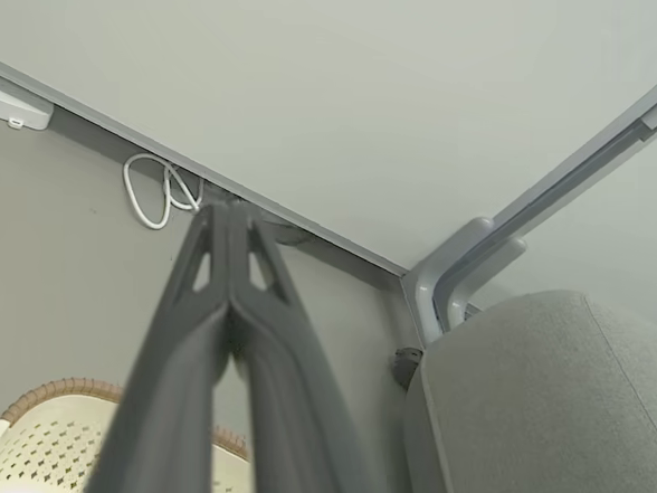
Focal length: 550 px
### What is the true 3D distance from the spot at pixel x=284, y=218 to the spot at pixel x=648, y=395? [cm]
Around 54 cm

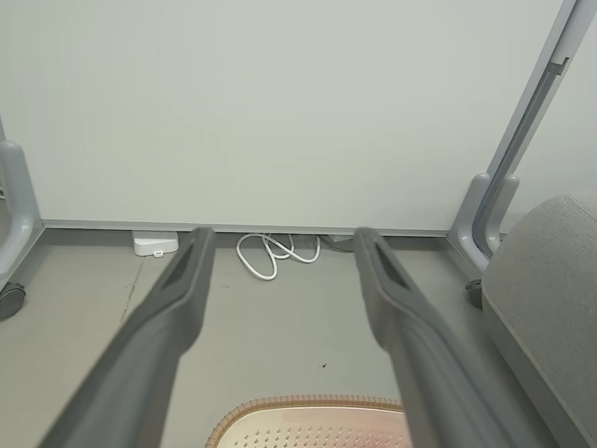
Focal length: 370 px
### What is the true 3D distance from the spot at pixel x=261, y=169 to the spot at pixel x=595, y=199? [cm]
Around 56 cm

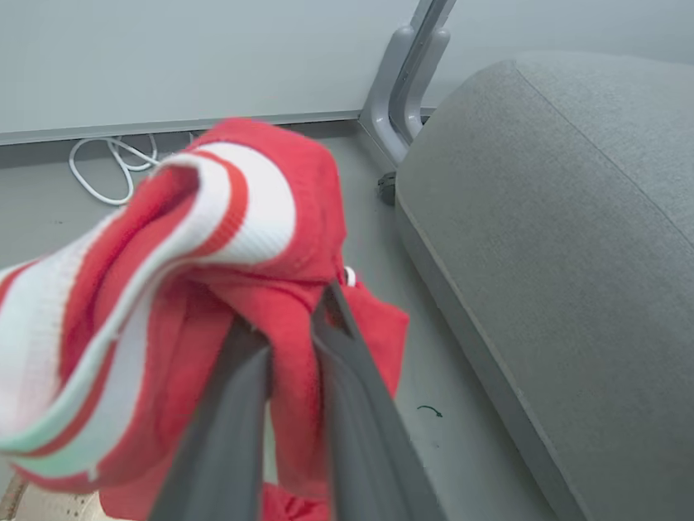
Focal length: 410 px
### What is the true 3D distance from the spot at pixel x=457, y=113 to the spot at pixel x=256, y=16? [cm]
Around 30 cm

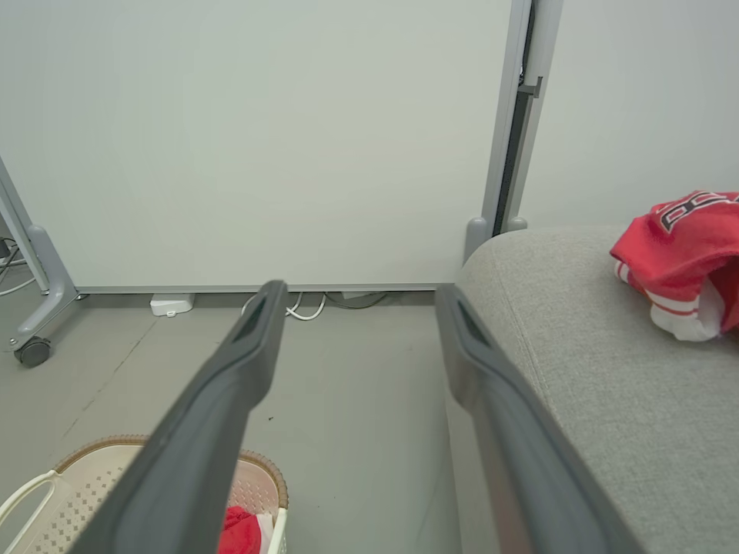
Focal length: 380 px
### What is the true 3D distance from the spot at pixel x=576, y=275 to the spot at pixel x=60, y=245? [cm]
Around 100 cm

